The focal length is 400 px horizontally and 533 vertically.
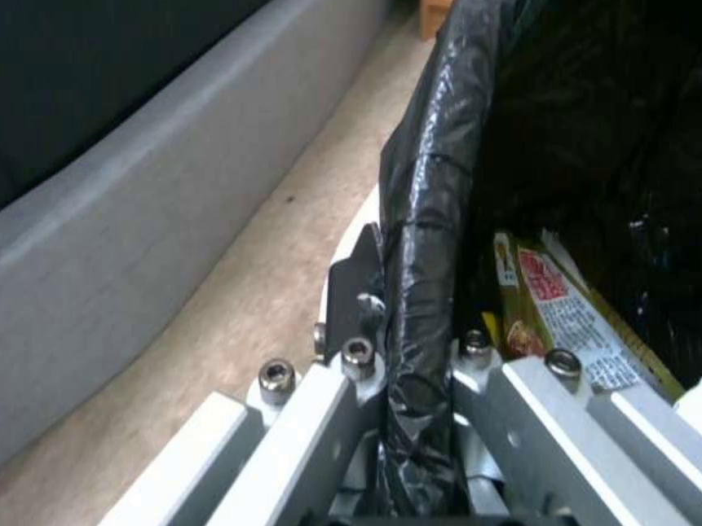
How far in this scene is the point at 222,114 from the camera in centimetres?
44.6

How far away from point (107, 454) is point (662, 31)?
49.2cm

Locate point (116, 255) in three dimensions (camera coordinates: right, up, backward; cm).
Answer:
(-23.2, 0.6, -38.3)

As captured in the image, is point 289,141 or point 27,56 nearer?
point 27,56

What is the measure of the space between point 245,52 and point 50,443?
0.383m

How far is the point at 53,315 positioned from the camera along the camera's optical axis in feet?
1.169

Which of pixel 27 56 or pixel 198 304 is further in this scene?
pixel 198 304

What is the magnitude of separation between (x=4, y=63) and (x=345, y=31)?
0.474 m

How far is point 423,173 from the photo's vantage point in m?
0.102

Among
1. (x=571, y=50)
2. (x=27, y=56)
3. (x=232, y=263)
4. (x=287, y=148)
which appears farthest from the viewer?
(x=287, y=148)

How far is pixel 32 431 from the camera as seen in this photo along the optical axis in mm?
399

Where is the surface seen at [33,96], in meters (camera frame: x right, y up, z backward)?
(-0.261, 0.103, -0.314)

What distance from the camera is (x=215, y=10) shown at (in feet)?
1.439

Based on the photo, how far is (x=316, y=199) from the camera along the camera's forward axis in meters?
0.582

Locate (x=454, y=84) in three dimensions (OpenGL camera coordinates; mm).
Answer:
(25, 33, -98)

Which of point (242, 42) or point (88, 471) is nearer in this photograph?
point (88, 471)

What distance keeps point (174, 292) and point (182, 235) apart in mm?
57

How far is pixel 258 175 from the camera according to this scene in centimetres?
54.6

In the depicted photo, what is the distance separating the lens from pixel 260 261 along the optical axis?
1.721 feet

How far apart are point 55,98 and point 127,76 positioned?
0.067 meters

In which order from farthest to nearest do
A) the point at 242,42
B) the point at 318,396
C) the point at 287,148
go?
the point at 287,148, the point at 242,42, the point at 318,396

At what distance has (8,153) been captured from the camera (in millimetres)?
312

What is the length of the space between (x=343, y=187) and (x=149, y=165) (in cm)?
27.9
